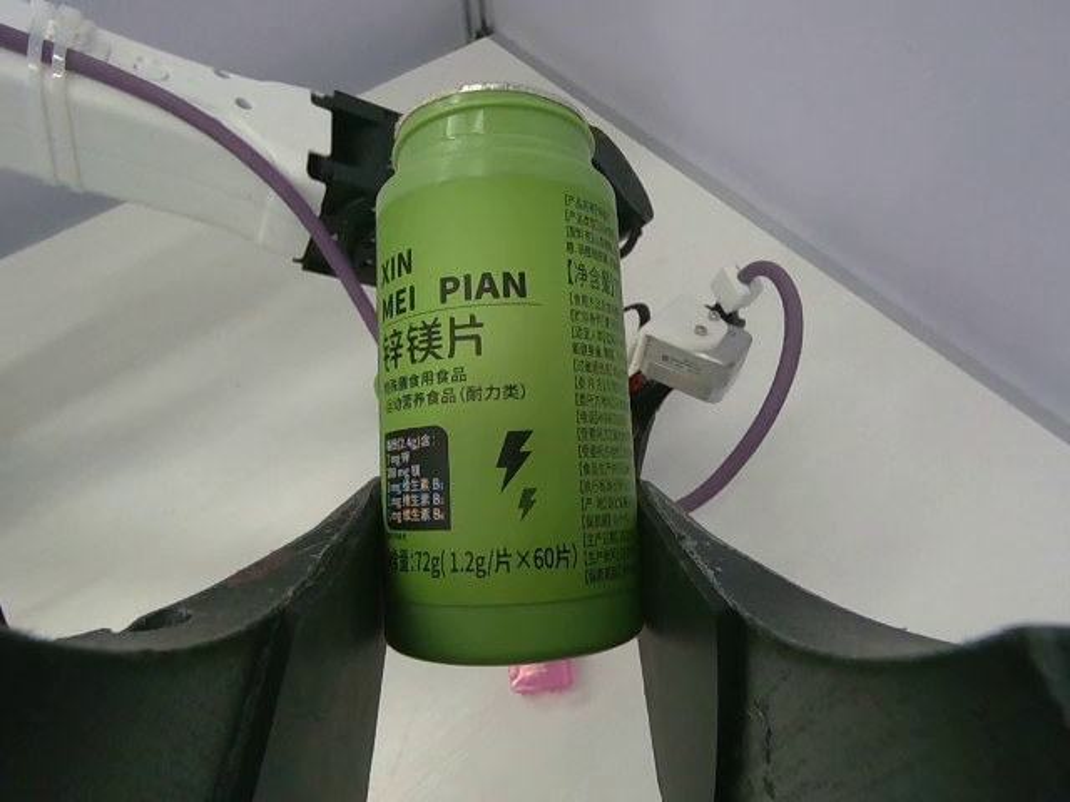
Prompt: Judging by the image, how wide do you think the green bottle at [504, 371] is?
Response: 4.6 centimetres

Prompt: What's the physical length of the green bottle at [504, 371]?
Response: 10.0 centimetres

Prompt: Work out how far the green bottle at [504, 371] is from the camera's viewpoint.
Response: 10.8 centimetres

